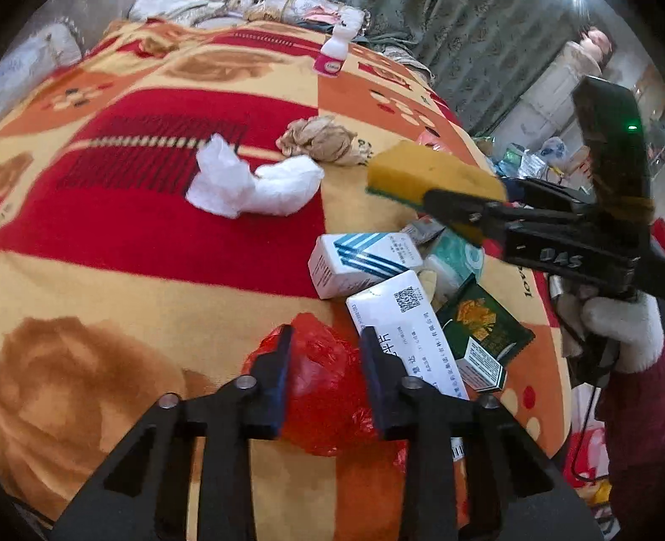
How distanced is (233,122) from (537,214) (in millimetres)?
259

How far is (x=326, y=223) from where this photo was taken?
19.1 centimetres

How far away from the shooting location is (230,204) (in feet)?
0.487

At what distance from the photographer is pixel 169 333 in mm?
113

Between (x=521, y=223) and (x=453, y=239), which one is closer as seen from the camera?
(x=521, y=223)

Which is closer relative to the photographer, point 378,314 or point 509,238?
point 509,238

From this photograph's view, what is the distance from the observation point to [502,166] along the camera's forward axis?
173.5 cm

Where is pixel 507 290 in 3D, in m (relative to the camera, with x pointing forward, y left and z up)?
(0.253, -0.204, -0.022)

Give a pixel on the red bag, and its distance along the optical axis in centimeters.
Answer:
[327,376], 10.3 centimeters

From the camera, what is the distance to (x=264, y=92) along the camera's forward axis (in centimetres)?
26.3

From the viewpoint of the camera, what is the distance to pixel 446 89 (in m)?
1.624

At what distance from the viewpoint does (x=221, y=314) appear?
130mm

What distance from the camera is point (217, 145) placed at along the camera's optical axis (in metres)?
0.130

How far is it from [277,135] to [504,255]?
0.218 m

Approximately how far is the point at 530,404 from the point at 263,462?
265 millimetres

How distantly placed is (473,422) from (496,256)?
0.897ft

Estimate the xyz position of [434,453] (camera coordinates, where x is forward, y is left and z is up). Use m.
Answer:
(0.048, -0.025, -0.044)

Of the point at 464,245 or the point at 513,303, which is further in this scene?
the point at 513,303
